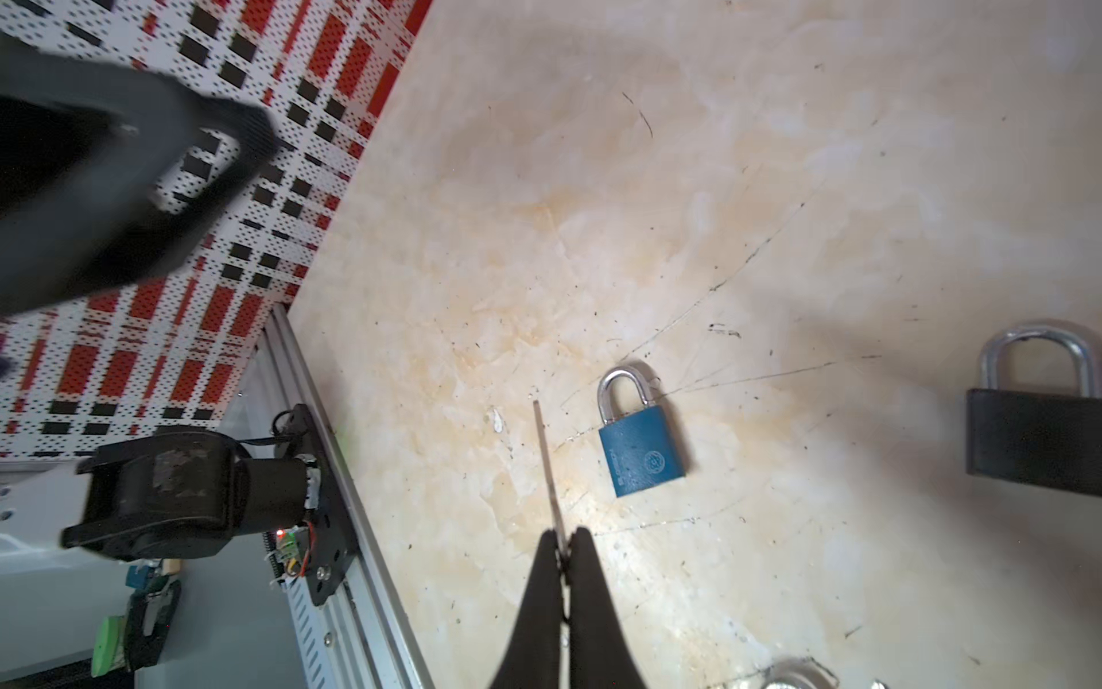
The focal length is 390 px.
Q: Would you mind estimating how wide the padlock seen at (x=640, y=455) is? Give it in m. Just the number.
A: 0.04
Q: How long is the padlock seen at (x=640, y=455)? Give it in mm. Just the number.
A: 62
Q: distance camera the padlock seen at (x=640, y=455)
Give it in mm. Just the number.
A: 195
